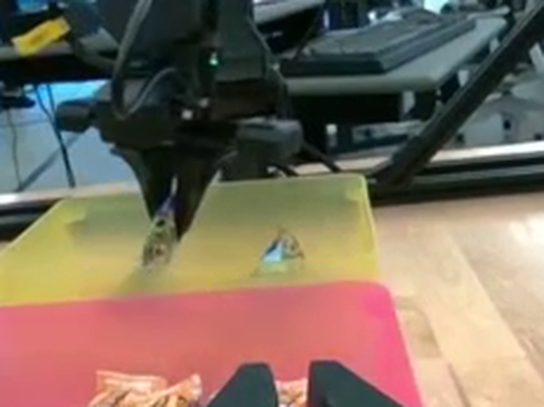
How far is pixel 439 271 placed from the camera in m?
0.59

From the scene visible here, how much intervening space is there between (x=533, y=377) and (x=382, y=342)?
0.10 meters

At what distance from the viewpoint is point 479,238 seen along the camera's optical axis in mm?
650

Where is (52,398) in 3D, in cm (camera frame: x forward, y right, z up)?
(43.7, -13.0, -11.6)

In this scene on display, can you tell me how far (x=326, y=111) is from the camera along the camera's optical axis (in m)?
1.10

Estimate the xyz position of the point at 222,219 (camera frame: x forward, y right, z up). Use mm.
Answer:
(659, -44, -15)

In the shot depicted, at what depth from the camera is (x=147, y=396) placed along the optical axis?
40.6cm

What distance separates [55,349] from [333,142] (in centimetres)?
73.5

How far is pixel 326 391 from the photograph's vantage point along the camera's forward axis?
0.305 ft

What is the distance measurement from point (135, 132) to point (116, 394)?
6.61 inches

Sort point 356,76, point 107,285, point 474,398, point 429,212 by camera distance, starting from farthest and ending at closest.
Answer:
point 356,76 > point 429,212 > point 107,285 > point 474,398

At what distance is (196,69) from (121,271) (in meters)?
0.17

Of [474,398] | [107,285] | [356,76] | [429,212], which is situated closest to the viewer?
[474,398]

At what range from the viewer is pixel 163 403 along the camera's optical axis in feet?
1.28

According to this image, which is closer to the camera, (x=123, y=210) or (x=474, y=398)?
(x=474, y=398)

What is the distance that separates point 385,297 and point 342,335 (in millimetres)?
36

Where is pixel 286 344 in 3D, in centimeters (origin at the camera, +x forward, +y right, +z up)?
(42.4, 0.7, -7.9)

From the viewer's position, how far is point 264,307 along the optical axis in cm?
42.1

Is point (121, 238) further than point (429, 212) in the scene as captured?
No

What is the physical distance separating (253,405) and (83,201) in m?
0.59

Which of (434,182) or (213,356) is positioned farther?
(434,182)

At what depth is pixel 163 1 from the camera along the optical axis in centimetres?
44.5

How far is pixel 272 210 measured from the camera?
25.28 inches
